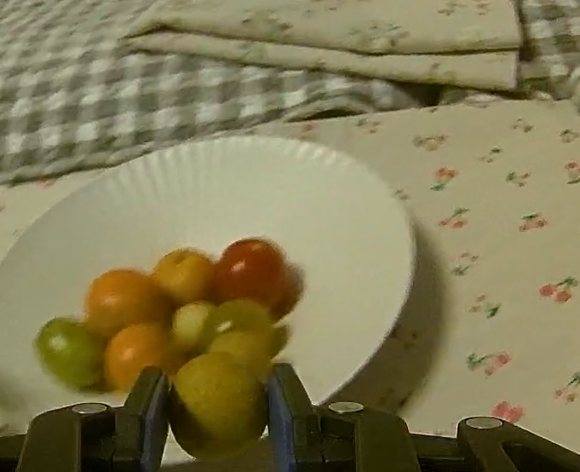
The scene depth at the surface at [519, 182] is 327 mm.
Between the surface at [519, 182] and the surface at [59, 280], the distance is 253 mm.
The scene depth at the surface at [424, 224] is 332 mm.
The camera is separated from the surface at [59, 280] by 322 mm.
In camera coordinates, the surface at [294, 280] has a depth of 312 mm.
The range from the camera to the surface at [65, 426] is 87 mm.
